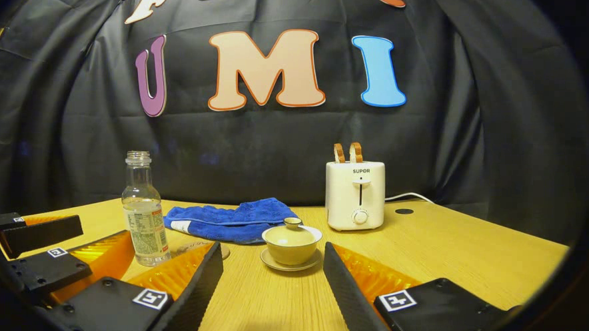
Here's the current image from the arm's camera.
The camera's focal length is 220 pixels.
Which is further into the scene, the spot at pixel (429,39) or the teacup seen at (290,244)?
spot at pixel (429,39)

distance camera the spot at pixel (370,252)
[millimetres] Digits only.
329

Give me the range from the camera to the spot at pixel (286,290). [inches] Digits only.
9.0

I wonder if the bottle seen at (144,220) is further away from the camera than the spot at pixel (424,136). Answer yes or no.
No

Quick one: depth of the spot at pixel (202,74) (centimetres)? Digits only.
59.9

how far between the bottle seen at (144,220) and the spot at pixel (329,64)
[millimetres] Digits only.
683

